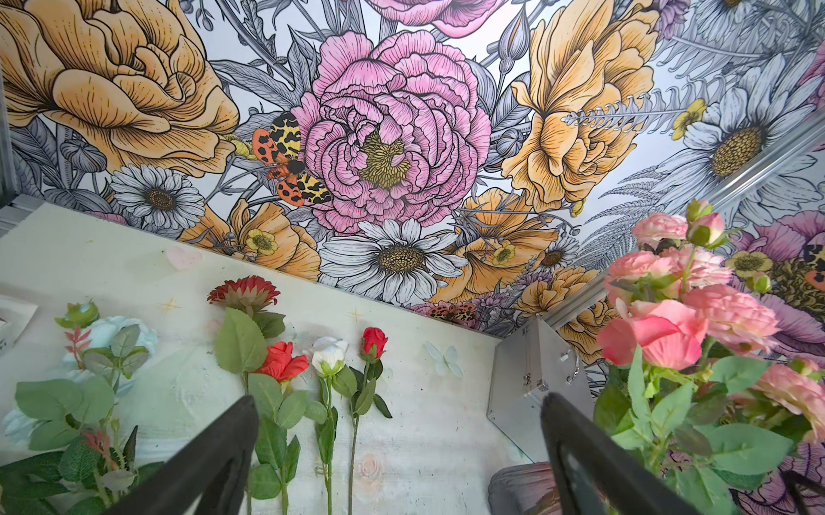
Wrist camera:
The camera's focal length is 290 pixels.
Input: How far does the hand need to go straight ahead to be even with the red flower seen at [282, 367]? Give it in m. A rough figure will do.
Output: 0.25
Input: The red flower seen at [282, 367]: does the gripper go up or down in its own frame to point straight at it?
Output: down
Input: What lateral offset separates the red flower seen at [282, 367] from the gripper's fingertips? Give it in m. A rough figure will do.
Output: left by 0.18
